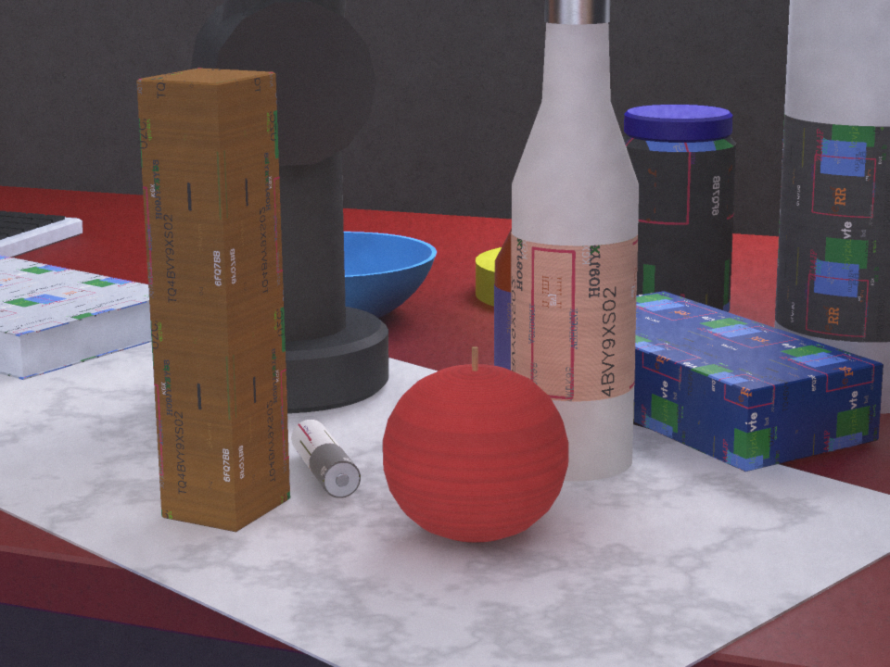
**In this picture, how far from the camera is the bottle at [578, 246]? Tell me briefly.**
About 76.1 cm from the camera.

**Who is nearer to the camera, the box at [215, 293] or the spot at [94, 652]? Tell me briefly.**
the box at [215, 293]

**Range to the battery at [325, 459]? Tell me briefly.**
About 77.5 cm from the camera.

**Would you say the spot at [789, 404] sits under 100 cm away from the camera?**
Yes

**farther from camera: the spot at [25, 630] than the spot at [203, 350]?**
Yes

